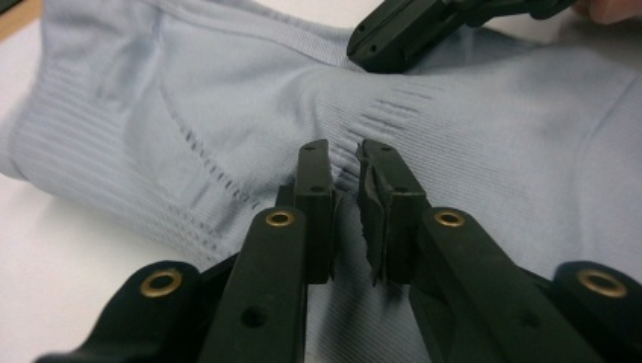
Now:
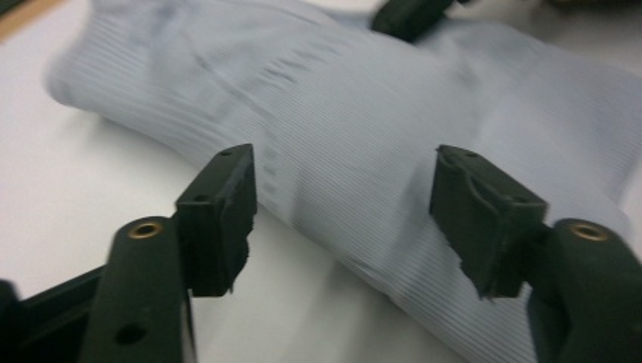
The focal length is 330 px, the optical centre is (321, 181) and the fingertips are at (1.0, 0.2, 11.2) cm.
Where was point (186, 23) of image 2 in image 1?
[163, 67]
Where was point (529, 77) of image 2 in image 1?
[613, 115]
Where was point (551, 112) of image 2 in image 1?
out of view
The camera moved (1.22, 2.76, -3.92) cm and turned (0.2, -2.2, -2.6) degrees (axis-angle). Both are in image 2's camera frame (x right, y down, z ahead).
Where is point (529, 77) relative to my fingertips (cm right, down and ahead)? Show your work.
Match in image 1: (613, 115)
Lens distortion: small
With the camera's turn undone = (613, 115) rotated by (-0.2, 2.2, 2.6) degrees = (639, 128)
Shift in x = 639 - 529 = 110 px
Pixels from centre = 639 - 321 = 318 px
Depth = (focal length · move right - pixels from centre · move ahead) / shift = (330 · 1.22 - 318 · (-3.92)) / 110 = (402.6 - (-1246.56)) / 110 = 1649.16 / 110 = 15.0 cm
Right of the camera ≈ 9.6 cm
Down from the camera ≈ -4.8 cm
From the fingertips = (right, down, depth) - fingertips = (9.6, -4.8, 15.0) - (1.0, 0.2, 11.2) = (8.6, -5.0, 3.8) cm
Between the fingers? no
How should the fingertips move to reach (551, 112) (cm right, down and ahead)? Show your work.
Match in image 1: out of view, so can't triangulate
Depth ≈ 13.8 cm
Right of the camera ≈ 9.8 cm
Down from the camera ≈ -2.9 cm
From the fingertips = (right, down, depth) - fingertips = (9.8, -2.9, 13.8) - (1.0, 0.2, 11.2) = (8.8, -3.1, 2.6) cm
Between the fingers? no
